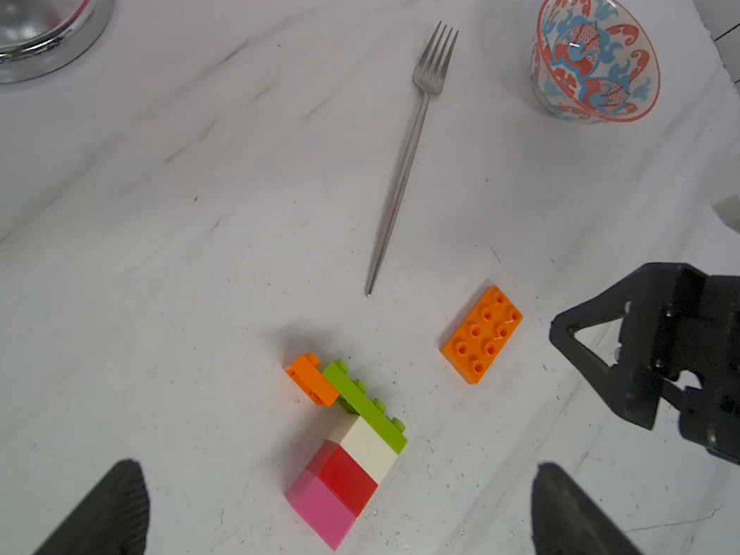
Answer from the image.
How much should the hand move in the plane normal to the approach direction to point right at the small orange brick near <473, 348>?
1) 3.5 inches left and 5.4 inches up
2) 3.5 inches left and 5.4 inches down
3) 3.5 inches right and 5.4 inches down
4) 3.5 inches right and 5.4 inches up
3
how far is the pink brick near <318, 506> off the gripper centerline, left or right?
0.6 inches left
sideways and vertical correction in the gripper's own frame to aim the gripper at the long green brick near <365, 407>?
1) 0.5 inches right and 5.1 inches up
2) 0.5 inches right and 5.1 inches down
2
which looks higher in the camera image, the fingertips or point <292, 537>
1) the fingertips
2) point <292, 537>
1
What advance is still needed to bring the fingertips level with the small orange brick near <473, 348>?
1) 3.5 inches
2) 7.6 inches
2
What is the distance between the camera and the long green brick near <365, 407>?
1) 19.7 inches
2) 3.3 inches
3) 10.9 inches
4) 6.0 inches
3
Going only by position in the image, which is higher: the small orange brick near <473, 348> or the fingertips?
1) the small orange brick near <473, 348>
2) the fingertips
1
